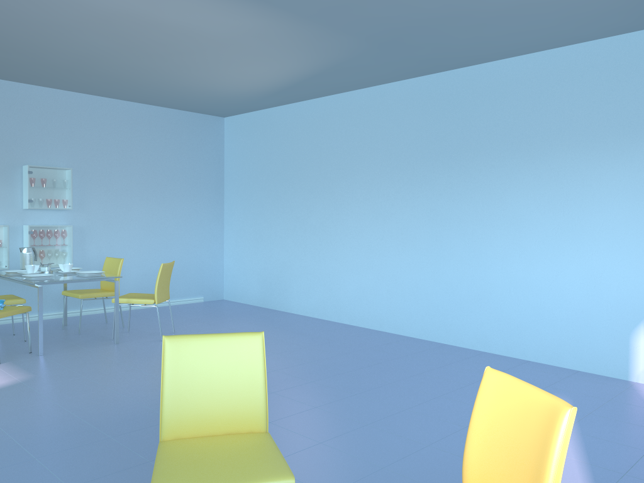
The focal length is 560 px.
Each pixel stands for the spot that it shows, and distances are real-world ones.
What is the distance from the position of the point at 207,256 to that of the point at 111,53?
3305mm

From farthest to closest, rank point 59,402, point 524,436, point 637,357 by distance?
point 637,357 > point 59,402 > point 524,436

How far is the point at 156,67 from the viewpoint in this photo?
517 cm

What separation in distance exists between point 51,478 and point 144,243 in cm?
474

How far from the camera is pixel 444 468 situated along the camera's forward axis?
8.12 feet

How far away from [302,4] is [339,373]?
2.53 metres

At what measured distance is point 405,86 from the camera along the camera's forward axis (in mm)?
5502

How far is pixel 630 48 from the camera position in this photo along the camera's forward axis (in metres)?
4.09

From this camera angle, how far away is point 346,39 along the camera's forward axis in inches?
170

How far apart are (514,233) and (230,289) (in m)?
4.22

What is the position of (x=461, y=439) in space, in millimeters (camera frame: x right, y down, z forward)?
(704, 996, 2808)

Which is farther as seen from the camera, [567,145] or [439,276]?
[439,276]

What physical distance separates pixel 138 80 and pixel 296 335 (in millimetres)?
3026

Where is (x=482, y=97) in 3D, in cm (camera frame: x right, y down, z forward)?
(141, -126, 489)

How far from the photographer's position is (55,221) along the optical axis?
6095 mm

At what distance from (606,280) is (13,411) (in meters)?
3.95

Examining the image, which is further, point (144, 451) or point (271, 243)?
point (271, 243)

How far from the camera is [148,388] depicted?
11.8ft

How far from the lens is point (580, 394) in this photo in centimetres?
358

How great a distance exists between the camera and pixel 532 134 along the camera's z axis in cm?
453

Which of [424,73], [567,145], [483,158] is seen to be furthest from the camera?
[424,73]

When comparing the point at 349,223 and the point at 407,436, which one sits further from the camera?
the point at 349,223

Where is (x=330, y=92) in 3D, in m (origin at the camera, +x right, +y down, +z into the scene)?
(0.09, -1.63, 6.10)
